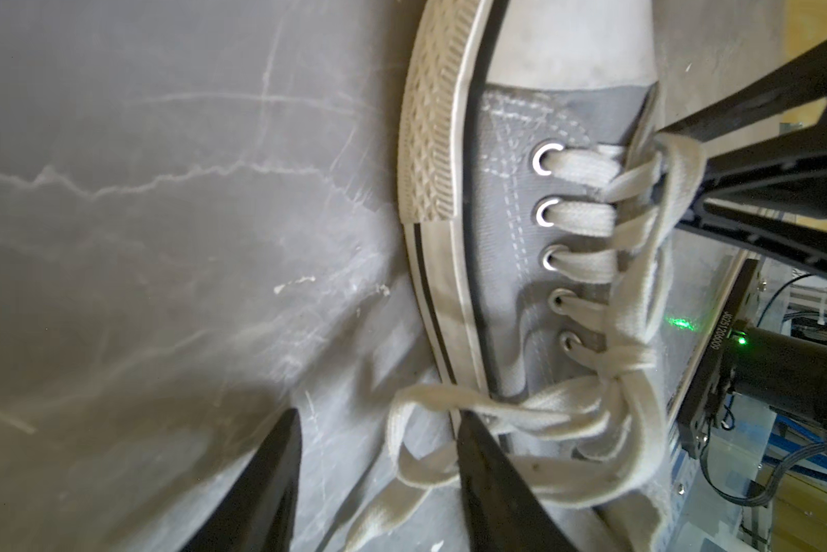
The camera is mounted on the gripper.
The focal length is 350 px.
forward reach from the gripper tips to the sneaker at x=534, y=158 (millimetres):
29
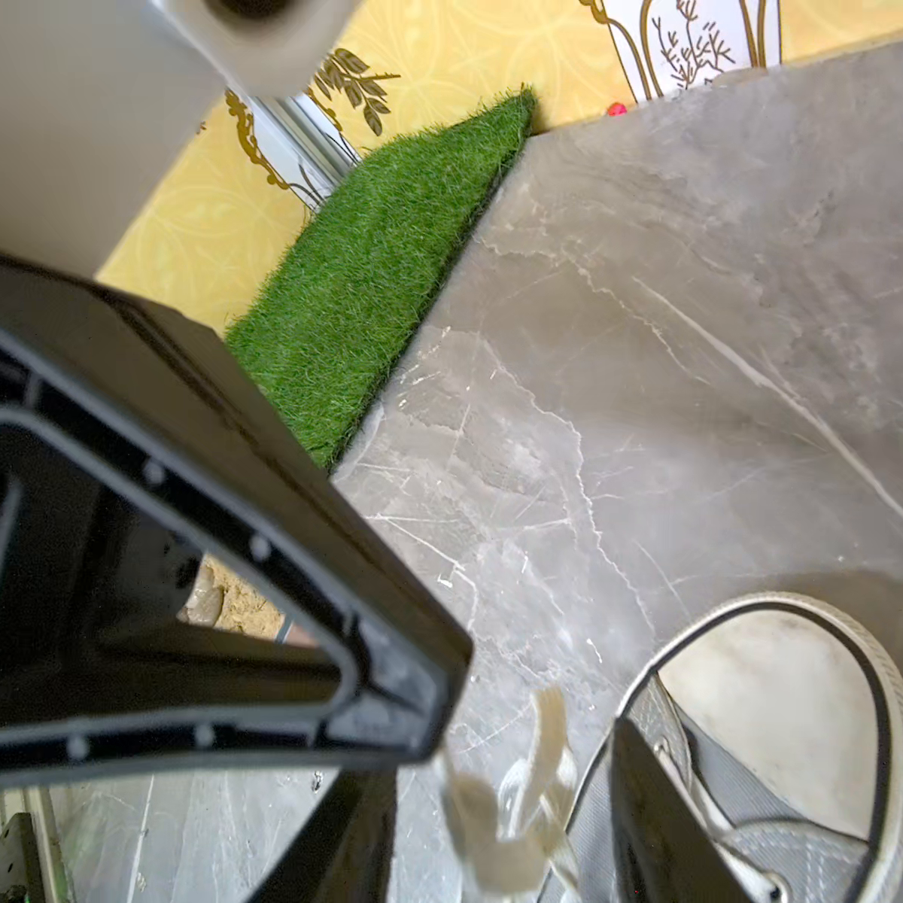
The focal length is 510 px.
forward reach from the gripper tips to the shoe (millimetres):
48
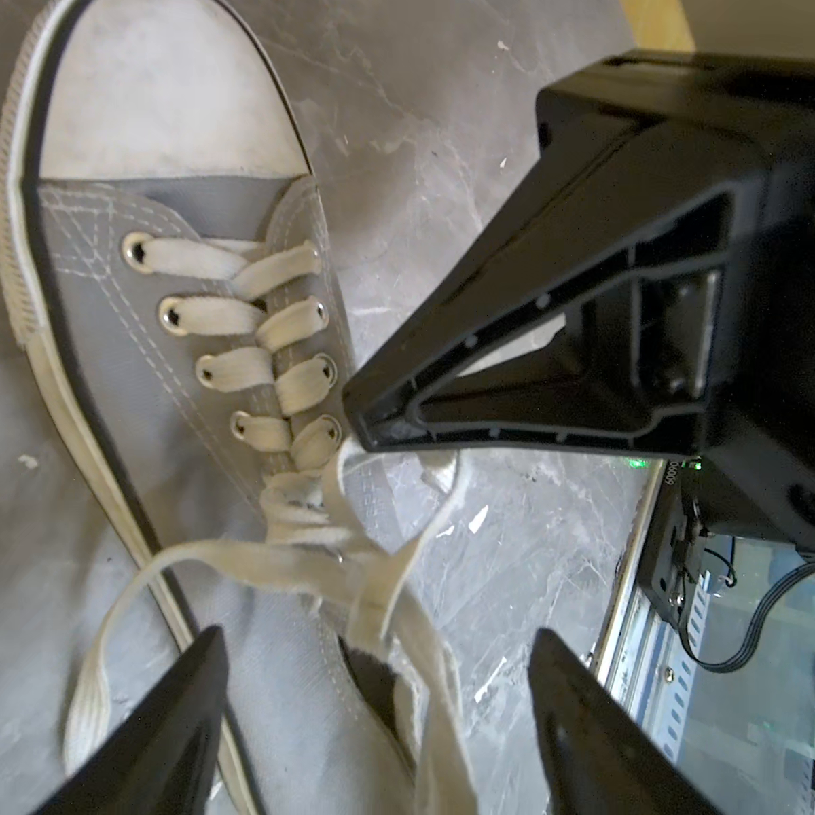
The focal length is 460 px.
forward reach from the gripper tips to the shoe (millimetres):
51
